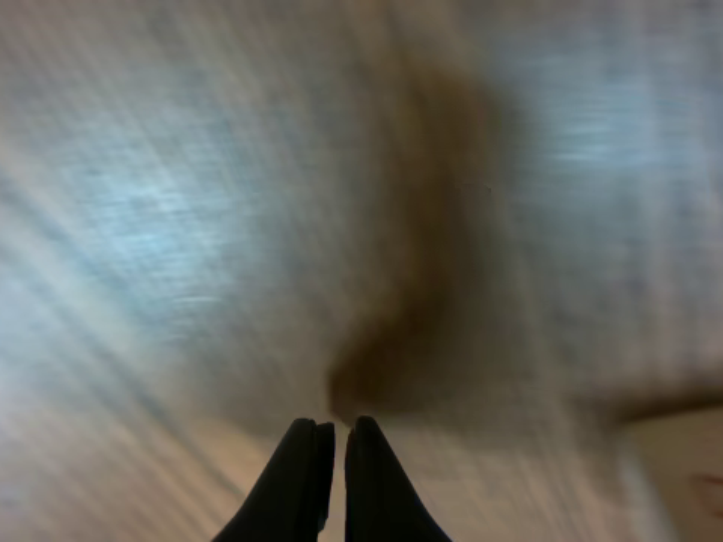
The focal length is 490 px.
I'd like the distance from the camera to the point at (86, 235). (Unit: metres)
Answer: 0.085 m
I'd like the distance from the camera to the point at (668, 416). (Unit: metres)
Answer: 0.097 m
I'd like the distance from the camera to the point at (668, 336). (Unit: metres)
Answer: 0.088 m
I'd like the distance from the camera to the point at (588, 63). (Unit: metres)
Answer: 0.067 m
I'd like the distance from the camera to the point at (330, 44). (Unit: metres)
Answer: 0.068 m
